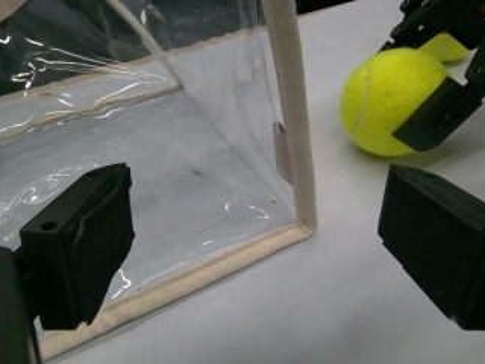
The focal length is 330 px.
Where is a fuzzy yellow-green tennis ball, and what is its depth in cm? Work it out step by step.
Location: (390, 85)
Endpoints: (364, 149), (410, 49)
Apparent size = sqrt((410 - 364)^2 + (149 - 49)^2) = 110 px
True size: about 6.6 cm
Depth = focal length * true size / apparent size = 330 * 6.6 / 110 = 19.8 cm
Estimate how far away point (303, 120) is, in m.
0.15
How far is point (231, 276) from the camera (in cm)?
16.9
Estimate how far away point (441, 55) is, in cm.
31.7
